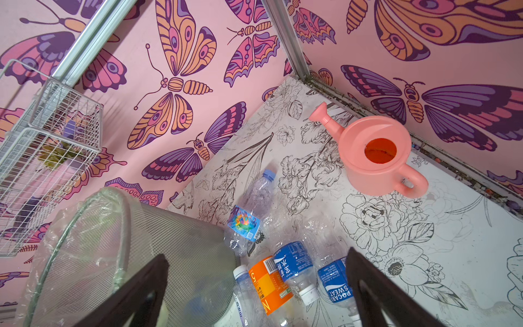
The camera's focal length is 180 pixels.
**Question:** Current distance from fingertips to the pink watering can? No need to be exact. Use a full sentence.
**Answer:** The pink watering can lies roughly 0.28 m from the fingertips.

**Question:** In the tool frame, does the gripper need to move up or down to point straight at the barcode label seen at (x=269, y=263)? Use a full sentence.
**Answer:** In the end effector's frame, the vertical direction toward the barcode label seen at (x=269, y=263) is down.

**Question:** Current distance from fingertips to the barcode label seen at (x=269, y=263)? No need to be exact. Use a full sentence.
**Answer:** The barcode label seen at (x=269, y=263) lies roughly 0.30 m from the fingertips.

